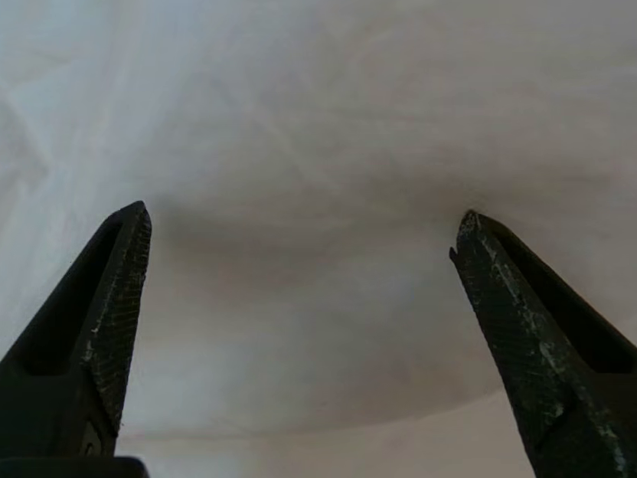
Operator: At what distance from the camera does point (308, 357) appear, in cm?
Robot: 21.4 centimeters
Operator: At what distance from the camera does point (101, 160) appear, in cm?
Robot: 22.8 centimeters
Operator: At what distance from the camera does point (331, 459) appear, in cm?
Robot: 21.2 centimeters
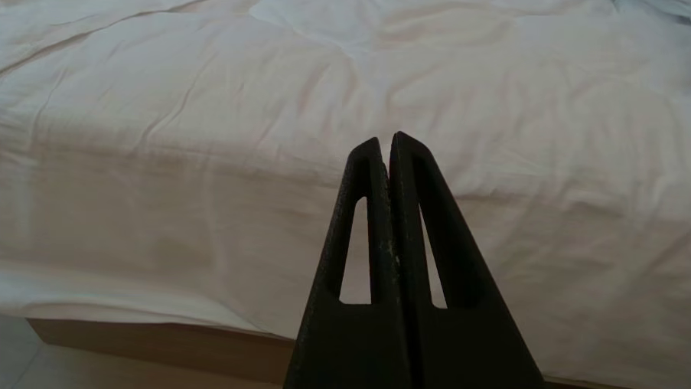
Operator: At what distance from the camera does the brown plinth @ (159, 344) appear, in cm?
Robot: 80.0 centimeters
Operator: At what distance from the camera does point (452, 151) appear, in cm?
Robot: 42.3 centimeters
Operator: At what distance from the camera does point (557, 184) appear, in cm?
Robot: 41.0 centimeters
